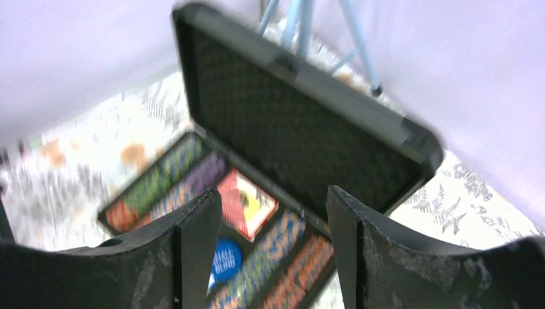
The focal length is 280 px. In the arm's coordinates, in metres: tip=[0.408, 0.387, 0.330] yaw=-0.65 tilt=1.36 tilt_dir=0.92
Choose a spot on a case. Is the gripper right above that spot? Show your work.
Case: pixel (307, 135)
Where the gripper would land: (279, 259)
Gap right in the picture ≈ 0.037 m
Gap up in the picture ≈ 0.126 m
Picture right, in the arm's axes = (cos(yaw), sin(yaw)) = (cos(-0.65), sin(-0.65)) = (0.796, -0.605)
Picture up, in the arm's axes = (-sin(yaw), cos(yaw)) = (0.605, 0.796)
Move = gap right × picture right + gap up × picture up = 0.037 × (0.796, -0.605) + 0.126 × (0.605, 0.796) = (0.106, 0.078) m
Target = tip + move = (0.408, 0.387) + (0.106, 0.078) = (0.514, 0.465) m
Distance to move = √(0.106² + 0.078²) = 0.132 m
Lined up (within 0.02 m)? 0.132 ≥ 0.02, so no
